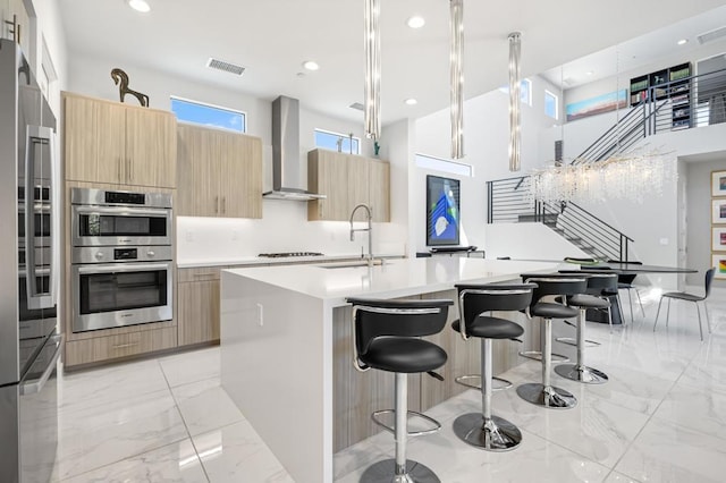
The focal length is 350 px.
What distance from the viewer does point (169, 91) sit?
14.2 ft

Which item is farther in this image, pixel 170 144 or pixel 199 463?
pixel 170 144

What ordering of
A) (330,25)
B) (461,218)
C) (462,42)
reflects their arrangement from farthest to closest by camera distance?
(461,218) → (330,25) → (462,42)

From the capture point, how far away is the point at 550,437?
2139 mm

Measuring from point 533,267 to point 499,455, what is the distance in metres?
1.73

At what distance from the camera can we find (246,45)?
143 inches

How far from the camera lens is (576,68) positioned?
10.2m

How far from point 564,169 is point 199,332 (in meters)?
6.26

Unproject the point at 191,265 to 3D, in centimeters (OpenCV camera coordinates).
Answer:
(-189, 27, 387)

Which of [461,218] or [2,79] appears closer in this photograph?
[2,79]

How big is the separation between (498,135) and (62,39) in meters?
8.53

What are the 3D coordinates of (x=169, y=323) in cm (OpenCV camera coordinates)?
(-205, 87, 371)

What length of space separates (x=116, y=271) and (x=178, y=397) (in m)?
1.48

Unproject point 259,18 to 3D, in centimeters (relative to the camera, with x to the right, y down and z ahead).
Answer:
(-94, -201, 317)

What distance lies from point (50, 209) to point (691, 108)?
10.8 meters

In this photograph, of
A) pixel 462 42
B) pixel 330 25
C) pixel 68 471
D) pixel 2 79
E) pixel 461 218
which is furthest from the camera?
pixel 461 218

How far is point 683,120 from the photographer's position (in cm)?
830

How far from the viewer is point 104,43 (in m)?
3.55

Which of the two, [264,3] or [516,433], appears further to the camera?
[264,3]

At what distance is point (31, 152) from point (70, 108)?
247 centimetres

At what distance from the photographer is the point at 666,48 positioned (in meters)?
8.89

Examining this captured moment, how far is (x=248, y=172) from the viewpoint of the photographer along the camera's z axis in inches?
178

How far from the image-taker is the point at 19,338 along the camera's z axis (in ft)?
4.14
